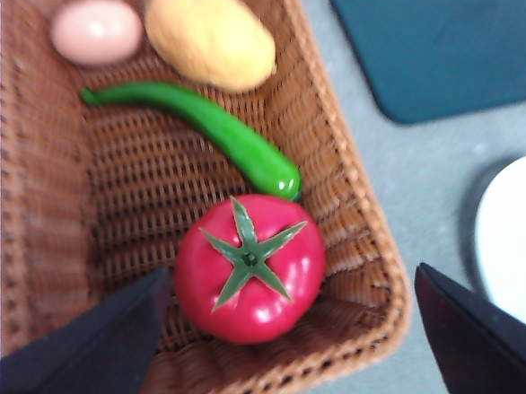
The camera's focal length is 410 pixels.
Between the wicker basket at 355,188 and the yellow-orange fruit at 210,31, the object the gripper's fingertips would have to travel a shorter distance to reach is the wicker basket.
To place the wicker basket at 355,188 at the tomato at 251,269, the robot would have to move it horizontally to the left in the image.
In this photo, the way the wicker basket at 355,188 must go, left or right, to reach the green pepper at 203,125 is left.
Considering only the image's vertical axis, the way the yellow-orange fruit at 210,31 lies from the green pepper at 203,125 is up.
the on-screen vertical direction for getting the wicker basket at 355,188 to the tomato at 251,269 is down
